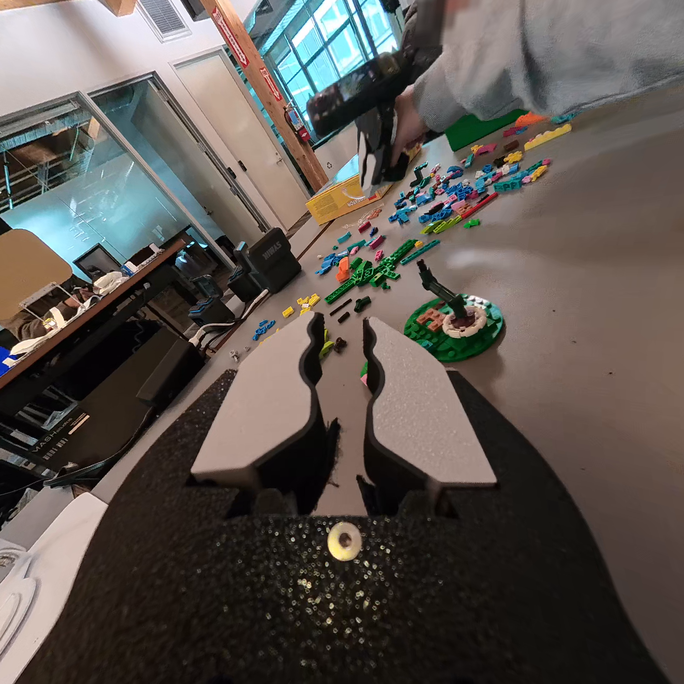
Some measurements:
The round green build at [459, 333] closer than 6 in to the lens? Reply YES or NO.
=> NO.
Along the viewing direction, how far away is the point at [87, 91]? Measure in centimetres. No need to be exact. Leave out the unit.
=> 299
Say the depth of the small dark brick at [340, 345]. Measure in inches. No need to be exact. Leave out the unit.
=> 11
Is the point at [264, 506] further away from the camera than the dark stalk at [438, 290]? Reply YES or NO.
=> NO.
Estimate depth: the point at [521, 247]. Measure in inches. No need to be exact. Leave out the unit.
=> 10
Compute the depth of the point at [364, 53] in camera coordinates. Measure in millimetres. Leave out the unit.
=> 4385
